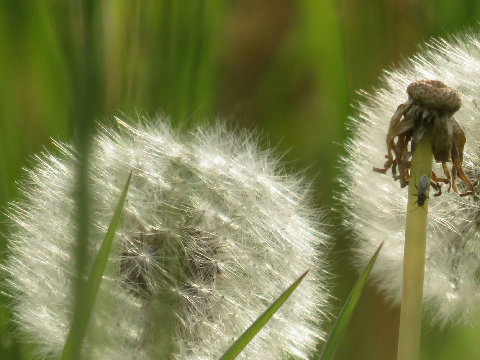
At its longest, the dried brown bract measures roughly 14 mm.
